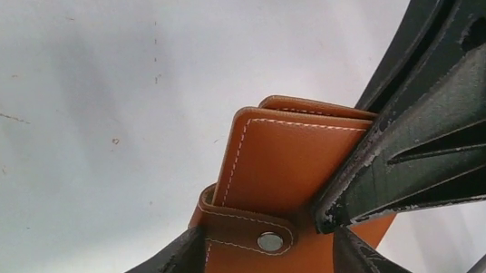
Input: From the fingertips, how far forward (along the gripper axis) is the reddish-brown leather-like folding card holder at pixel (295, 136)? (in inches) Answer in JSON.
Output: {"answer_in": 0.4}
